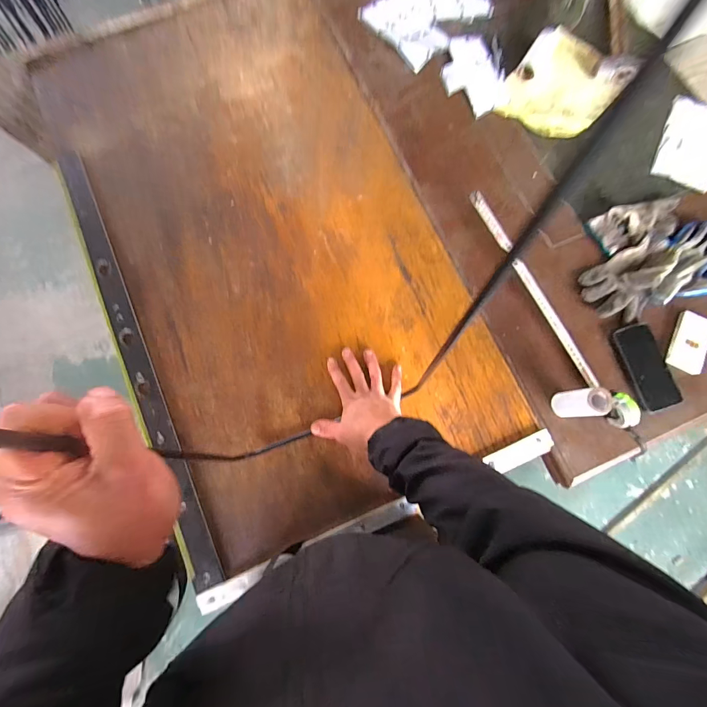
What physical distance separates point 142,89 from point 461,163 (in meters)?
0.697

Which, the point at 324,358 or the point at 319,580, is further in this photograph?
the point at 324,358

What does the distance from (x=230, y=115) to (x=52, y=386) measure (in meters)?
1.308

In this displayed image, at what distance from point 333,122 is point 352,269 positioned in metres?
0.337

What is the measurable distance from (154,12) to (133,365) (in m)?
0.829

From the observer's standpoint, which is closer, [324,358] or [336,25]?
[324,358]

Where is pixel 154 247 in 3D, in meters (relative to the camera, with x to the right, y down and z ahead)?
(-0.382, -0.204, 0.698)

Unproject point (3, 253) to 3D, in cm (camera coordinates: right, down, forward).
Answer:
(-141.6, -40.5, 147.1)

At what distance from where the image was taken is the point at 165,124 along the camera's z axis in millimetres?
765

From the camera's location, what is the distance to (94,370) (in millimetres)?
1403

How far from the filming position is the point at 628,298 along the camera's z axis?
680 mm

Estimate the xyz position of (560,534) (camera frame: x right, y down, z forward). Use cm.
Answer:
(17.0, 14.9, 30.0)

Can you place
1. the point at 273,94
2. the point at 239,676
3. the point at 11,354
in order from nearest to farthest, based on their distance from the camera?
the point at 239,676, the point at 273,94, the point at 11,354

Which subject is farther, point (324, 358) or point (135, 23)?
point (135, 23)

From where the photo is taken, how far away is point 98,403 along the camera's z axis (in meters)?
0.236

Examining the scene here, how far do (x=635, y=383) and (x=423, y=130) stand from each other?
64.1cm

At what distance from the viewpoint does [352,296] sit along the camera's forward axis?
0.697 m

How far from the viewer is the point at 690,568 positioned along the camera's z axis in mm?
1245

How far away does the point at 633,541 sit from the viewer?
125.8 cm

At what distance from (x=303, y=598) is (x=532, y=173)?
0.840 metres

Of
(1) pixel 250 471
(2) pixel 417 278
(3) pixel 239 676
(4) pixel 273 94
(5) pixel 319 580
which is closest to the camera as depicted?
(3) pixel 239 676

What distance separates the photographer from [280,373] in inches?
26.13

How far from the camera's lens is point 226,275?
27.55 inches
